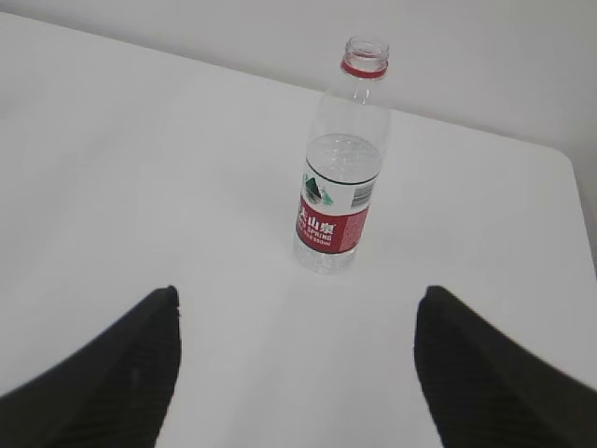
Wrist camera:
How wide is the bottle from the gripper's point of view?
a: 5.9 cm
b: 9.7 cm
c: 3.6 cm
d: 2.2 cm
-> a: 5.9 cm
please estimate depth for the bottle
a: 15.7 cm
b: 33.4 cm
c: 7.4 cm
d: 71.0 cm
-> b: 33.4 cm
